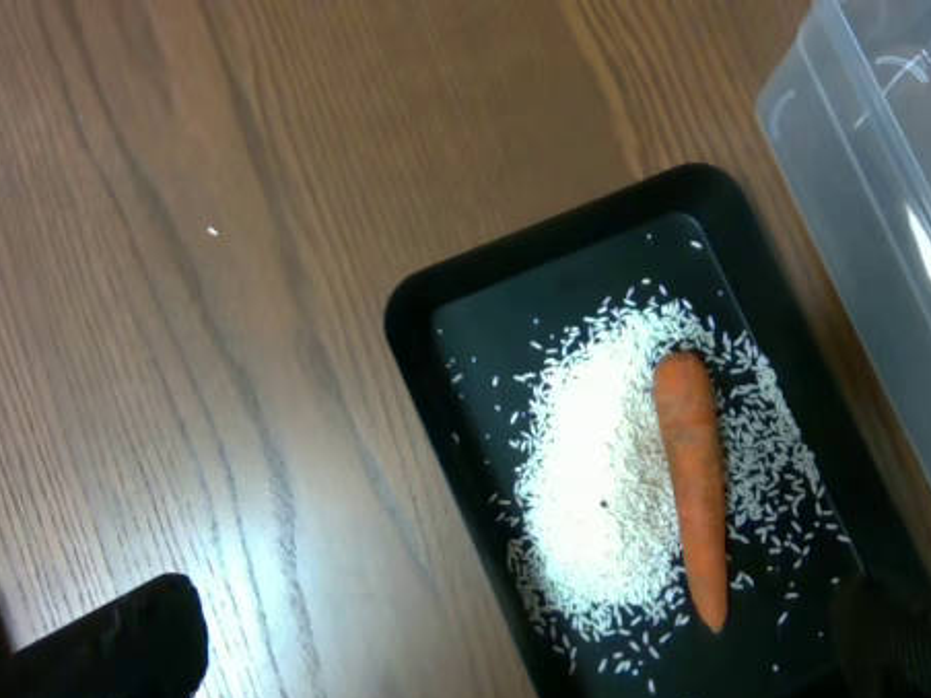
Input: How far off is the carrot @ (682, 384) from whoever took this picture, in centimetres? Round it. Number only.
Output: 33
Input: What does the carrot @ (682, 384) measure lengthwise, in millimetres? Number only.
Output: 138
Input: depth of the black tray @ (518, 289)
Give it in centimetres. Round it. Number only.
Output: 35
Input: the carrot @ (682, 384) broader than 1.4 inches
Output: no
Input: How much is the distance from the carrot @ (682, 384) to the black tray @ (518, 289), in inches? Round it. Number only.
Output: 4
